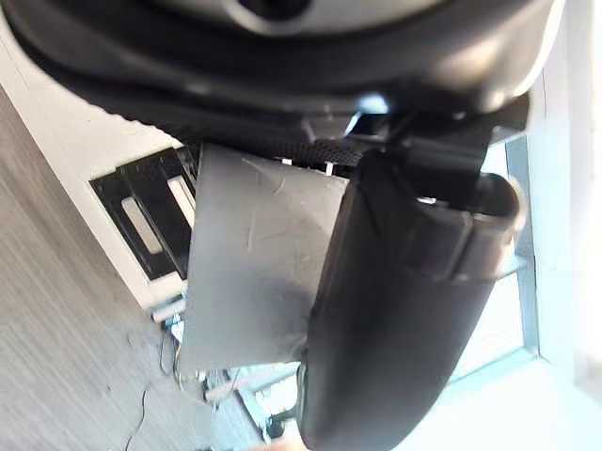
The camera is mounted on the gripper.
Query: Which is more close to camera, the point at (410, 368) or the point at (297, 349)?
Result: point at (410, 368)
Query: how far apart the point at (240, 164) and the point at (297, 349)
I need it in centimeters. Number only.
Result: 6
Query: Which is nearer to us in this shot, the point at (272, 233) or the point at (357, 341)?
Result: point at (357, 341)
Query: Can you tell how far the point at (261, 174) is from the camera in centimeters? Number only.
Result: 8
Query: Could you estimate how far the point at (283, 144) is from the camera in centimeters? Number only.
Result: 7
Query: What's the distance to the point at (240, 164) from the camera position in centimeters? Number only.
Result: 8
